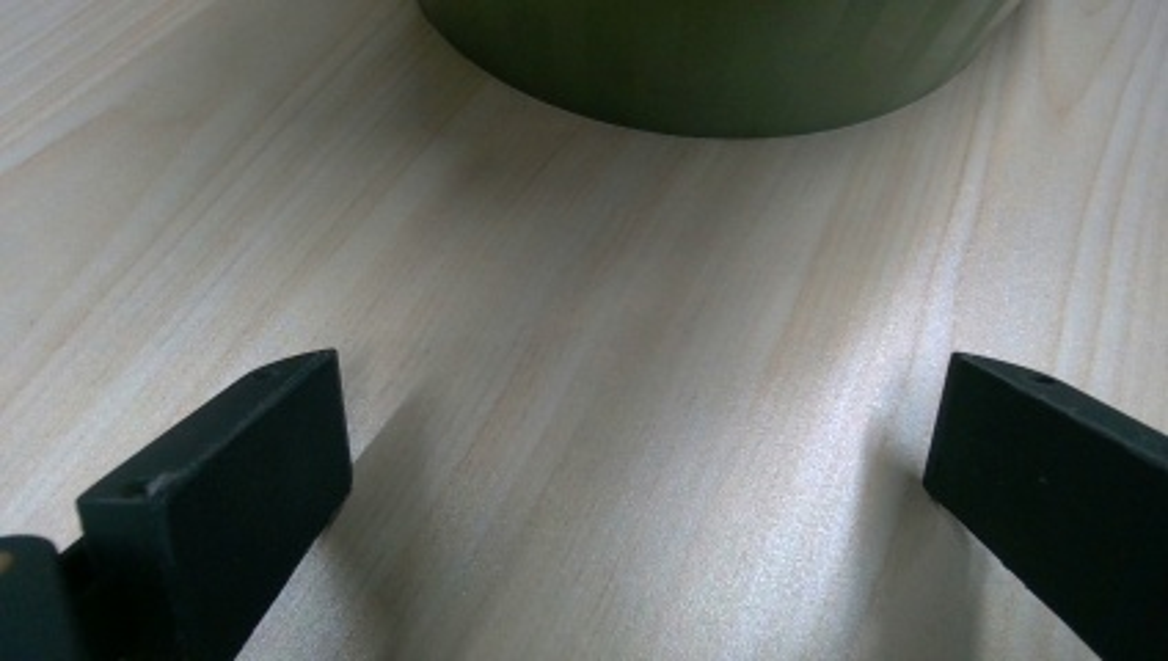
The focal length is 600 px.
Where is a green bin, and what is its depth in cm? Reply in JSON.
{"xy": [714, 64], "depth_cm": 11.3}
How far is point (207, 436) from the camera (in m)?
0.061
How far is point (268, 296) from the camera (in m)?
0.114
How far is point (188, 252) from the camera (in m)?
0.119
